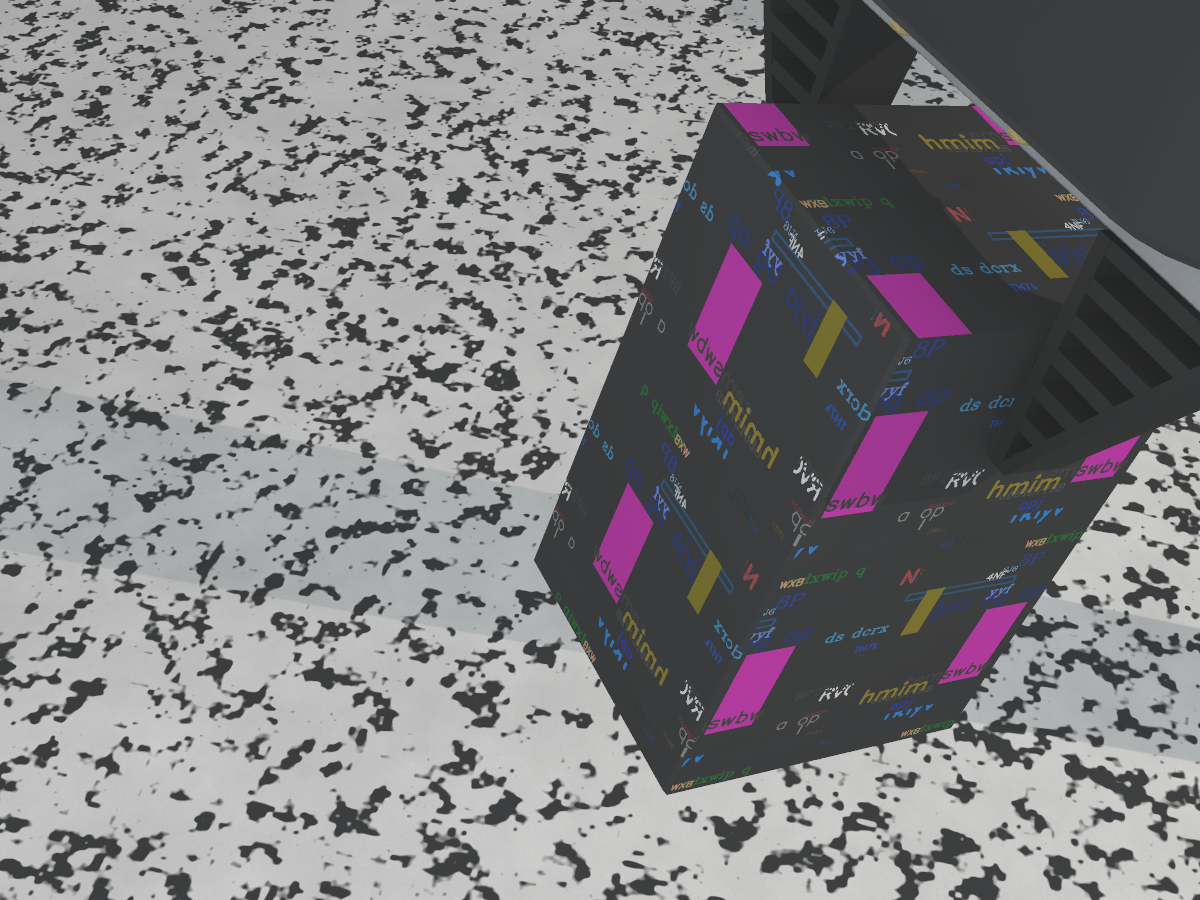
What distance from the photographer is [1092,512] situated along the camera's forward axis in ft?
1.088

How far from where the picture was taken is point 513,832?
2.209 feet

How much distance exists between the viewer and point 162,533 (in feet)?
2.595

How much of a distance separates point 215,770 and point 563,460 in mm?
231

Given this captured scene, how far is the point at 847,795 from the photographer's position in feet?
2.258

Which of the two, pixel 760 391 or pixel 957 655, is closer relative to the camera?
pixel 760 391

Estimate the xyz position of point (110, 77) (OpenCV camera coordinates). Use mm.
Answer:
(-310, -236, 1086)

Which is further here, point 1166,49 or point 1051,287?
point 1051,287

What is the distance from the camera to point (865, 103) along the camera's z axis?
327 millimetres

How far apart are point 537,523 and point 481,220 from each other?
24.5 cm

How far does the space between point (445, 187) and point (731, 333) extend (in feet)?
2.360

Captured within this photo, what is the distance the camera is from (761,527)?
30.0 cm

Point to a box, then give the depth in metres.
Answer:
[824,440], 0.283 metres

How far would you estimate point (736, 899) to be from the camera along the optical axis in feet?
2.140

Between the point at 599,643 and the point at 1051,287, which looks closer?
the point at 1051,287

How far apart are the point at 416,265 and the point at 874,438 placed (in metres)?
0.689

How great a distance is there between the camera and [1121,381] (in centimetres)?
26.5

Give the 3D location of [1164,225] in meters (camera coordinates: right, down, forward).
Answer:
(0.081, -0.032, 0.245)
